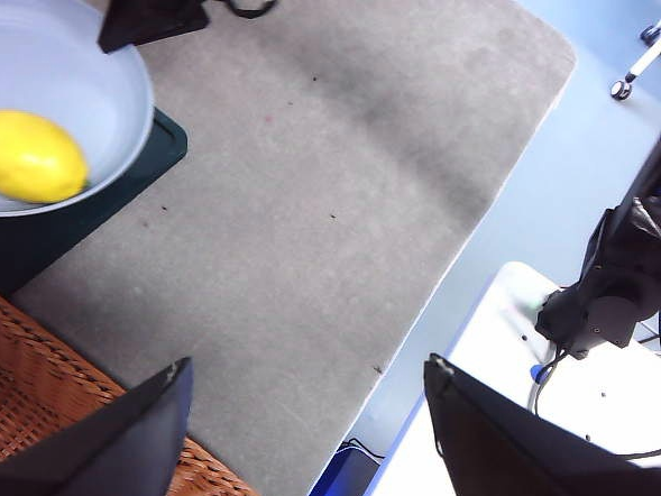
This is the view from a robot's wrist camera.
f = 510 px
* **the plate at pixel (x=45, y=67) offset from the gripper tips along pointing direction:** 33cm
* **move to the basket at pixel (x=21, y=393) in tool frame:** left by 21cm, down by 15cm and forward by 21cm
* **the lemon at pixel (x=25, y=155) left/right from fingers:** left by 20cm
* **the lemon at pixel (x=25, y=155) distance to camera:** 36cm
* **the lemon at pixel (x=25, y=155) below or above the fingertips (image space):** above
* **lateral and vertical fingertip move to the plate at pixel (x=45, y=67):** left by 21cm and up by 8cm
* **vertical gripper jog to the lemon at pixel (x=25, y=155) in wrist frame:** up by 2cm
